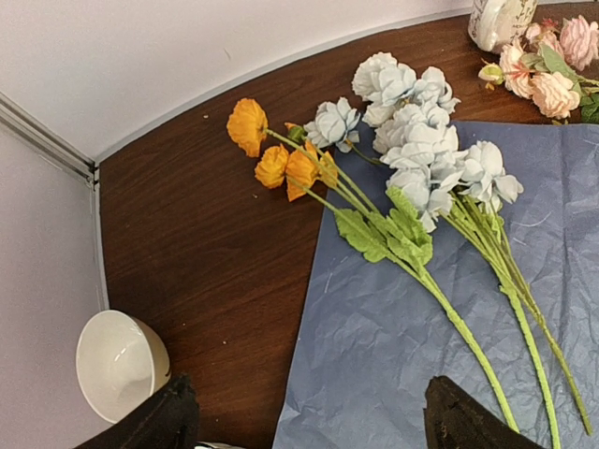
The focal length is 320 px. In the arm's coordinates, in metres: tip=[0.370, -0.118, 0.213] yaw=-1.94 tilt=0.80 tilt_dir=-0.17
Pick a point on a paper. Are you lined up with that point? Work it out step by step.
Paper: at (375, 339)
Going straight down, the gripper lands at: (351, 363)
Error right in the image ≈ 0.023 m
Error up in the image ≈ 0.022 m
Image right, in the arm's axes = (cos(yaw), sin(yaw)) = (cos(-1.94), sin(-1.94)) = (-0.361, -0.933)
Image up, in the arm's axes = (-sin(yaw), cos(yaw)) = (0.933, -0.361)
Move = error right · image right + error up · image up = 0.023 · (-0.361, -0.933) + 0.022 · (0.933, -0.361) = (0.012, -0.029) m
Goal = tip + move = (0.370, -0.118) + (0.012, -0.029) = (0.382, -0.147) m
Length of the move = √(0.012² + (-0.029)²) = 0.031 m
Lined up (within 0.02 m)? 0.031 ≥ 0.02, so no
